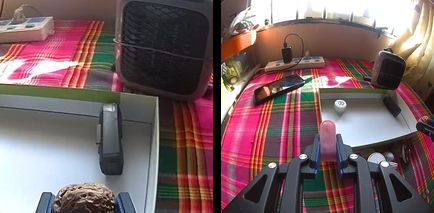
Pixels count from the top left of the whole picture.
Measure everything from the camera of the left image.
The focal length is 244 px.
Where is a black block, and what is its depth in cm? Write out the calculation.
Pixel: (110, 144)
Opposite edges: (97, 140), (122, 139)
Apparent size = sqrt((122 - 97)**2 + (140 - 139)**2) = 25 px
Actual size ~ 2.1 cm
Distance = focal length * actual size / apparent size = 244 * 2.1 / 25 = 20.5 cm
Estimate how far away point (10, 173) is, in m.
0.217
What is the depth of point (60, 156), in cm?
22.8
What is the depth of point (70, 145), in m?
0.236
